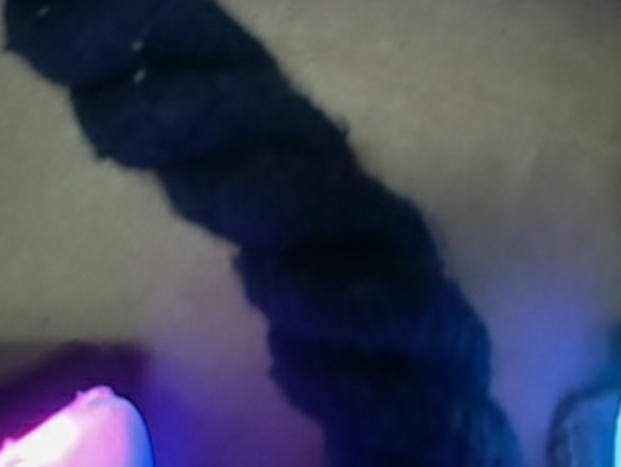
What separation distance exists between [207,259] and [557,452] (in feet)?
0.137

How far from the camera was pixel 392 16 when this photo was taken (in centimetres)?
6.3

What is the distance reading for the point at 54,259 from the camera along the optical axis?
6.6cm

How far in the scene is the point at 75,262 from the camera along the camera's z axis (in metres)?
0.066

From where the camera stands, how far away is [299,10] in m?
0.063

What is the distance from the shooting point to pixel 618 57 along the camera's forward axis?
0.204 ft

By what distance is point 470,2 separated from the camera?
0.062 meters

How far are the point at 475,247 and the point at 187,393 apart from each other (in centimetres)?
3.3

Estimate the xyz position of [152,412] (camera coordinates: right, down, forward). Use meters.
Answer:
(-0.016, 0.018, 0.067)

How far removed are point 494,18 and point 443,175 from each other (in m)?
0.017

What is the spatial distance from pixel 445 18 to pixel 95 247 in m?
0.043

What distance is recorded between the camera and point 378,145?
0.064 m

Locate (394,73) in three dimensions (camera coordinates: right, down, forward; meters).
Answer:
(0.009, -0.016, 0.063)

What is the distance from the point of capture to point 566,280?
6.4 cm

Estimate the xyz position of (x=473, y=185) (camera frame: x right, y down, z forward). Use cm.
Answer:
(1.7, -0.5, 6.4)

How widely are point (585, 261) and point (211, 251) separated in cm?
3.9

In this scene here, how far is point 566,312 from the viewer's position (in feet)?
0.212
